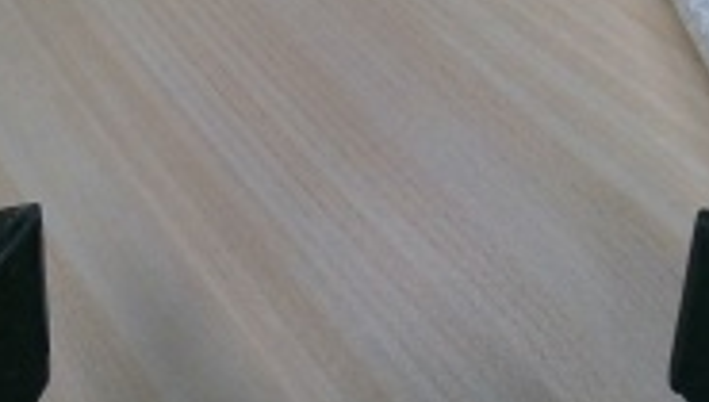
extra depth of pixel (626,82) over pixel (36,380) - 6.9 cm
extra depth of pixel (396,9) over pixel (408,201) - 2.1 cm
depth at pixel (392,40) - 15.9 cm
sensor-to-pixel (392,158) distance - 14.5 cm
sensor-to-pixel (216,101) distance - 15.1 cm
